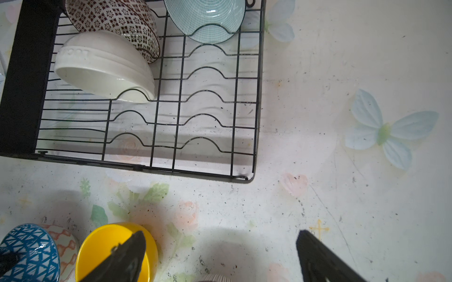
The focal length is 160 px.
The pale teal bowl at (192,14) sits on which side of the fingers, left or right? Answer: Left, judging by the image.
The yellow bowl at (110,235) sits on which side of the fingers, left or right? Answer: Left, judging by the image.
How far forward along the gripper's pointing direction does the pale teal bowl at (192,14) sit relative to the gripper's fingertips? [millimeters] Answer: 260 millimeters ahead.
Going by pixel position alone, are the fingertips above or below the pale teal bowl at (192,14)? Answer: The fingertips appear below the pale teal bowl at (192,14) in the picture.
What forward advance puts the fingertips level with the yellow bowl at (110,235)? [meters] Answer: About 0.092 meters along the axis.
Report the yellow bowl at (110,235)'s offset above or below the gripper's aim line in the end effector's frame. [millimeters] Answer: Go 119 millimeters down.
